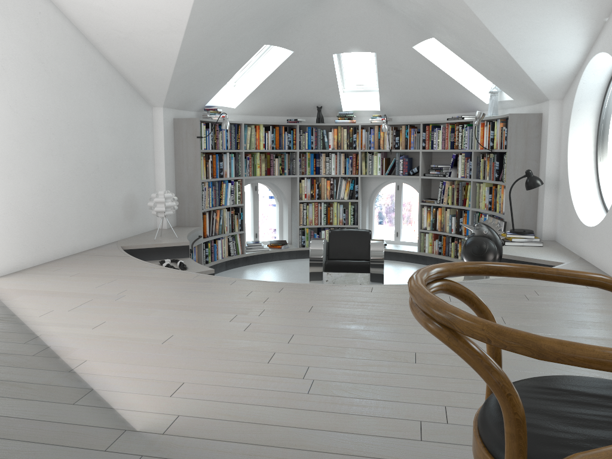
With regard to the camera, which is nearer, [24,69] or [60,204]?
[24,69]

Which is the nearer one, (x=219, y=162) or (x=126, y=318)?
(x=126, y=318)

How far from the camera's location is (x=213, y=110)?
7065mm

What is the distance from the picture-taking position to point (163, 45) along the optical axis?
16.7ft

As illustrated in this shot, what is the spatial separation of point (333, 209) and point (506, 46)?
13.1 feet

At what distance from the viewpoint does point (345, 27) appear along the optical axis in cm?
661

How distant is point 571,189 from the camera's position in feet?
16.9

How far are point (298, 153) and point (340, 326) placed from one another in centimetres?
524

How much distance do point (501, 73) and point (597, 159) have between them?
1319 millimetres

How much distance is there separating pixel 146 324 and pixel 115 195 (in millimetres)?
3006

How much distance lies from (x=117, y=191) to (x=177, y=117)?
1.51 meters

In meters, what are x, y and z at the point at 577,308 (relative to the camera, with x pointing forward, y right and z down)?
(3.24, 1.66, 0.58)

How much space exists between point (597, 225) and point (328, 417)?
3449mm

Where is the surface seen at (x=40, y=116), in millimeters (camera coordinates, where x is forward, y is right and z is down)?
(4466, -2239, -816)

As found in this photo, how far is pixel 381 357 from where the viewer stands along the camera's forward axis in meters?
2.48

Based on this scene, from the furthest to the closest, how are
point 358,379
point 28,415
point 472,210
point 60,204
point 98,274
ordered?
point 472,210 → point 60,204 → point 98,274 → point 358,379 → point 28,415

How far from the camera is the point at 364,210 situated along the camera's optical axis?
8.40 metres

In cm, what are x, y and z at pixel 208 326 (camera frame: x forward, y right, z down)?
(292, -54, 62)

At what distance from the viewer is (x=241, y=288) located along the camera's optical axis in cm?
371

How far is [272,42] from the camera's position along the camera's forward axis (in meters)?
6.42

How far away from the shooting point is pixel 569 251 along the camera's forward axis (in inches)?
198

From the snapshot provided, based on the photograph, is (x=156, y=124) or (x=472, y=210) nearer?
(x=156, y=124)

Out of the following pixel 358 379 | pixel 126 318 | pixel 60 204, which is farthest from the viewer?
pixel 60 204
